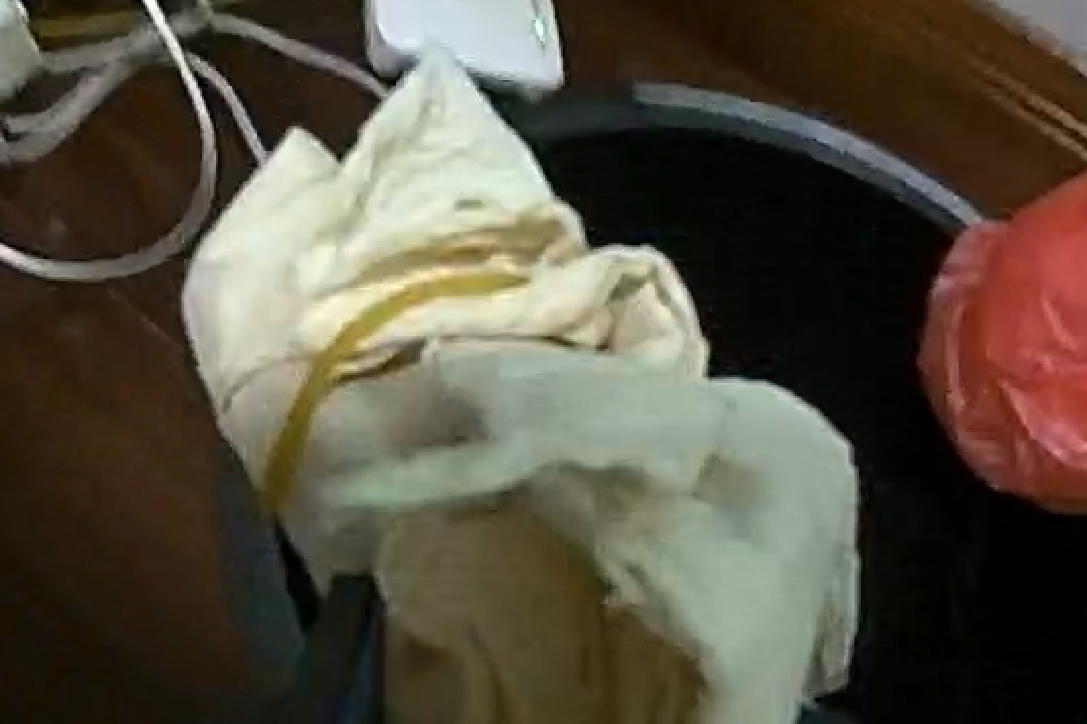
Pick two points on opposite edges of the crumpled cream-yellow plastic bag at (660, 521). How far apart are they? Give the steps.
True size ~ 4.4 cm
Edges: (385, 625), (850, 451)
Apparent size = sqrt((850 - 385)**2 + (625 - 451)**2) = 496 px
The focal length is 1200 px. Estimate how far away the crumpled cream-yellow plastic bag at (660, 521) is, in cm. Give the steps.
Depth = focal length * true size / apparent size = 1200 * 4.4 / 496 = 10.6 cm
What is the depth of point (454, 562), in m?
0.103
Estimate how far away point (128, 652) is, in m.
0.474
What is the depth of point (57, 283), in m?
0.576
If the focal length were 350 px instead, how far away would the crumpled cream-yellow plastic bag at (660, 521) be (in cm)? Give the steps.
Depth = focal length * true size / apparent size = 350 * 4.4 / 496 = 3.1 cm
